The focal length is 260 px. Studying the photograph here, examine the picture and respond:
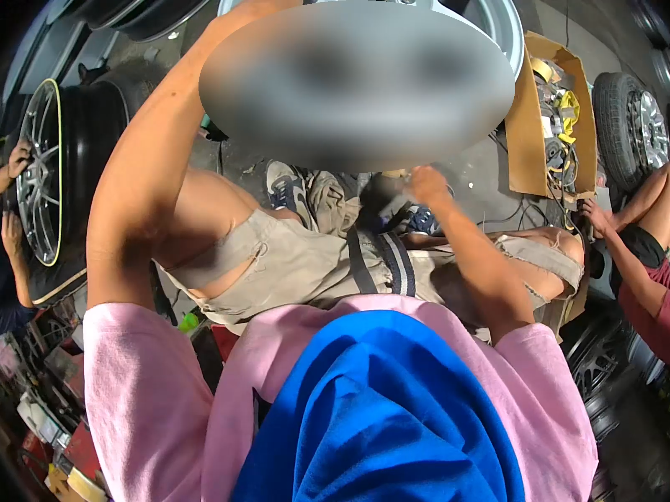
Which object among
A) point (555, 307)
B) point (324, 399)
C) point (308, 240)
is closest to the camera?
point (324, 399)

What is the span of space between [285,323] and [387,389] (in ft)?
0.545

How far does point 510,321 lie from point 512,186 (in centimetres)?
47.9

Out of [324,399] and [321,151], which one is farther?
[321,151]

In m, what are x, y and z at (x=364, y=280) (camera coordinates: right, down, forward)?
(0.043, 0.042, 0.367)

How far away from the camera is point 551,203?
0.635 metres

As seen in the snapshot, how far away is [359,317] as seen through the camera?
24.9cm

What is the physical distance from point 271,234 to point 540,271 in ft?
1.381

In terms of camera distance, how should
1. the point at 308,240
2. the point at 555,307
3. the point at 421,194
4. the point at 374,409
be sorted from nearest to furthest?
1. the point at 374,409
2. the point at 308,240
3. the point at 421,194
4. the point at 555,307

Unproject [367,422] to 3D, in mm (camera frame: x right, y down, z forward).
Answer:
(22, 120, 151)

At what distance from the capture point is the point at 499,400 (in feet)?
0.544

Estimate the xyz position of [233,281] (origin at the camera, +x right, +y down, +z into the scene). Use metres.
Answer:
(-0.120, 0.035, 0.286)

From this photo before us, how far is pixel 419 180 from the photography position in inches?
18.32

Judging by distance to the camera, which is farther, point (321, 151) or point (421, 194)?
point (321, 151)

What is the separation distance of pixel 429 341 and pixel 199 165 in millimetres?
748

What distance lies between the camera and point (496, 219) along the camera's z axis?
67.7 cm

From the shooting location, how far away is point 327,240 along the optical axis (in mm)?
453

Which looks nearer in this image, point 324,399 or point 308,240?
point 324,399

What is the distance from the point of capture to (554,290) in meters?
0.316

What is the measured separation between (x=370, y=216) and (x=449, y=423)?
0.614 metres

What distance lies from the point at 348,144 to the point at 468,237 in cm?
40.7

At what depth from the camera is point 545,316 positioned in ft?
2.184

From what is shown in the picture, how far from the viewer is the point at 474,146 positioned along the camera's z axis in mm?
607
